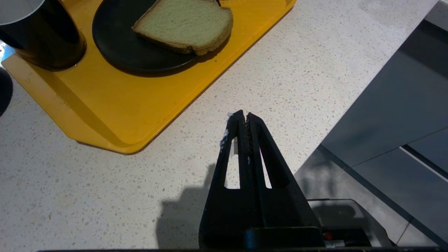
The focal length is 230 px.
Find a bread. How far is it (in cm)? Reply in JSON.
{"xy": [183, 25], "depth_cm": 34.5}
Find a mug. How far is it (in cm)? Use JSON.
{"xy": [41, 38], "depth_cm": 29.4}
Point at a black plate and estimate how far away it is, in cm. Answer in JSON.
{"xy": [115, 52], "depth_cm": 33.9}
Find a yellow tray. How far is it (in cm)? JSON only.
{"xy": [140, 104], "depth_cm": 32.3}
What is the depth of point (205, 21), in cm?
34.1
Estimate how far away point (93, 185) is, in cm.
28.2
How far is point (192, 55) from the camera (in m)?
0.336
